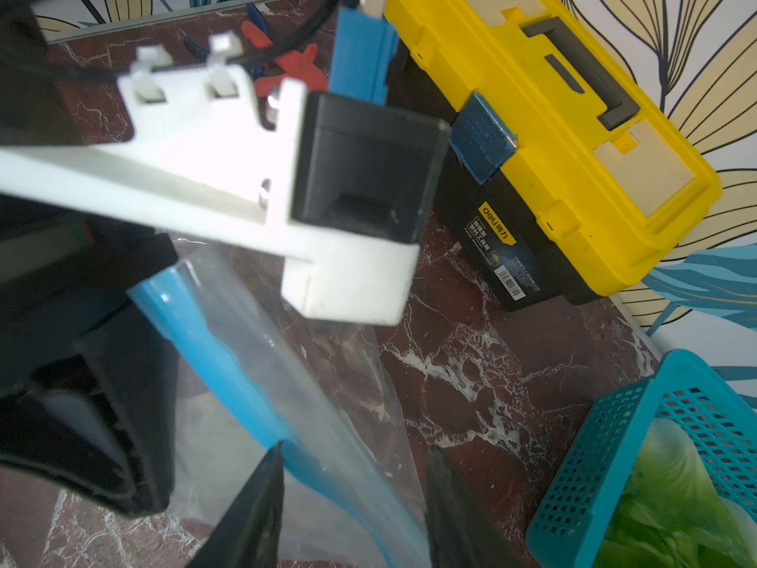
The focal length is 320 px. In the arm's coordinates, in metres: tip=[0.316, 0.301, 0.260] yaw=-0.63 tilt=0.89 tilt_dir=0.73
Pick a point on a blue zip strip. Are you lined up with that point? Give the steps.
Blue zip strip: pixel (222, 374)
Spot straight below the gripper: (289, 435)
Gap right in the image: about -0.039 m
Gap up in the image: about 0.020 m
Image right, in the arm's axes = (cos(yaw), sin(yaw)) = (cos(-0.63), sin(-0.63)) = (0.808, -0.589)
Image up, in the arm's axes = (-sin(yaw), cos(yaw)) = (0.589, 0.808)
Move = gap right * image right + gap up * image up = -0.039 * (0.808, -0.589) + 0.020 * (0.589, 0.808) = (-0.020, 0.039) m
Goal = tip + move = (0.316, 0.301) + (-0.020, 0.039) = (0.296, 0.340) m
Length of the move = sqrt((-0.020)^2 + 0.039^2) = 0.044 m
Lined up (within 0.02 m)? 0.044 >= 0.02, so no
